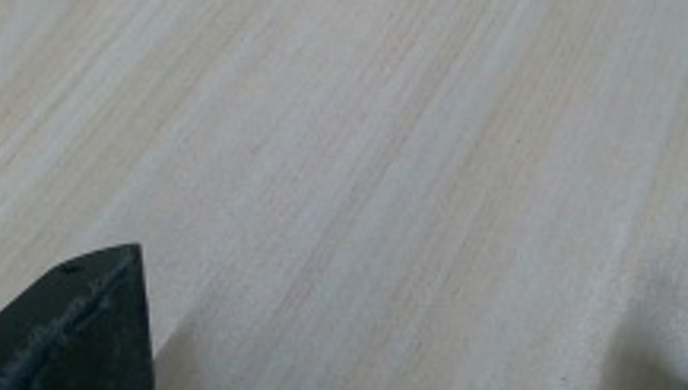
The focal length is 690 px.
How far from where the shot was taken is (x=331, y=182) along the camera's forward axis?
0.121 m

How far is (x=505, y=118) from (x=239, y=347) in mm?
63

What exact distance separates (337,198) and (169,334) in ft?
0.117

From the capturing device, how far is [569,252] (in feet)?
0.370

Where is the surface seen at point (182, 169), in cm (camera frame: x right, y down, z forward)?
(-2.8, -0.4, 12.2)

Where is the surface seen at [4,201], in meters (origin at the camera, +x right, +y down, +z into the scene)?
(-0.058, 0.001, 0.120)

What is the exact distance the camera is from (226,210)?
118 mm

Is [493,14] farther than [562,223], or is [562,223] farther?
[493,14]

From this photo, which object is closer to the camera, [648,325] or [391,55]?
[648,325]

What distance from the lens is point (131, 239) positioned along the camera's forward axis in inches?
4.54

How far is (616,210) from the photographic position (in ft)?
0.382

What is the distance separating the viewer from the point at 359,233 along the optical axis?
115mm

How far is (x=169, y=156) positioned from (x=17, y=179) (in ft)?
0.087

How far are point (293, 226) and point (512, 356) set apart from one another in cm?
4.1

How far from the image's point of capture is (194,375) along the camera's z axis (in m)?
0.103

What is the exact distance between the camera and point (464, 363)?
4.06 inches

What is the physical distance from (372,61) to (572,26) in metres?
0.041

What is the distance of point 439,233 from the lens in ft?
0.377

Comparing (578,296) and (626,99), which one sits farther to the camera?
(626,99)

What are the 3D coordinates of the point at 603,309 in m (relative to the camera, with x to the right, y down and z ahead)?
(0.041, 0.018, 0.107)

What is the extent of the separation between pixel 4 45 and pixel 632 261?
4.86 inches
